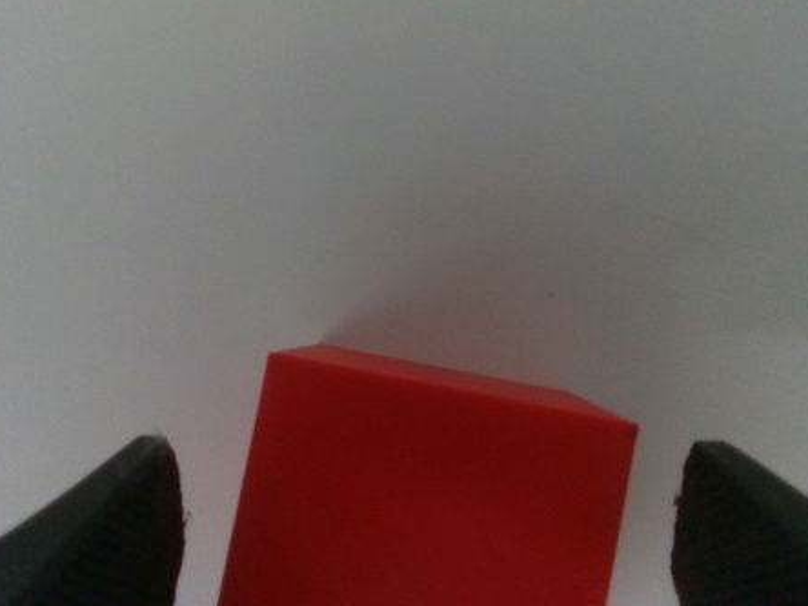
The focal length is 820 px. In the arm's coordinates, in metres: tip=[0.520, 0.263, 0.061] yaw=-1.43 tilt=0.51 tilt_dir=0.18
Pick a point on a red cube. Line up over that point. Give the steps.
Red cube: at (430, 481)
Spot straight below the gripper: (422, 504)
Offset right in the picture ≈ 0.001 m
Offset up in the picture ≈ 0.005 m
Picture right, in the arm's axes = (cos(yaw), sin(yaw)) = (cos(-1.43), sin(-1.43)) = (0.140, -0.990)
Picture up, in the arm's axes = (-sin(yaw), cos(yaw)) = (0.990, 0.140)
Move = offset right × picture right + offset up × picture up = 0.001 × (0.140, -0.990) + 0.005 × (0.990, 0.140) = (0.005, 0.000) m
Goal = tip + move = (0.520, 0.263) + (0.005, 0.000) = (0.525, 0.263) m
Length of the move = √(0.005² + 0.000²) = 0.005 m
Lined up to begin with (within 0.02 m)? 0.005 < 0.02, so yes
